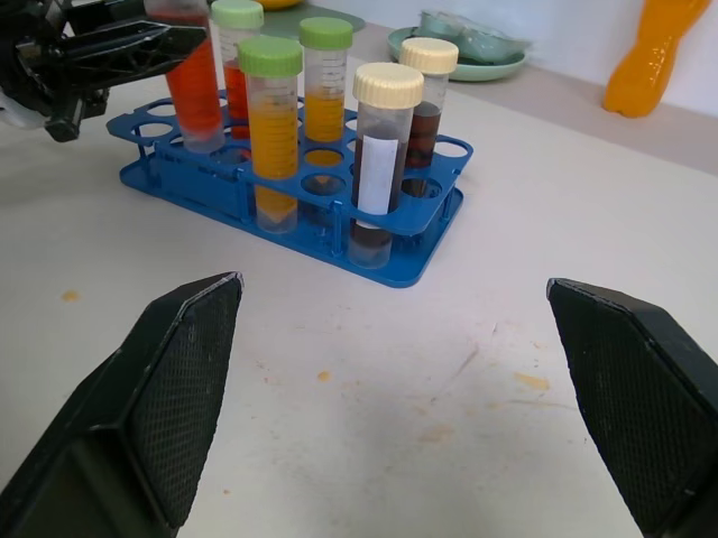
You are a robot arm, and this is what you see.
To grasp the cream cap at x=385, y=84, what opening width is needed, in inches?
My estimate is 1.3 in.
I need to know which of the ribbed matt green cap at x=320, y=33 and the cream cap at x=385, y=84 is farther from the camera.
The ribbed matt green cap, it's more distant.
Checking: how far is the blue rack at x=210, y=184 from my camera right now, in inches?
It's 11.4 in away.
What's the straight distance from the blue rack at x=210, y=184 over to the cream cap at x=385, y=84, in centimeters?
About 14.2 cm apart.
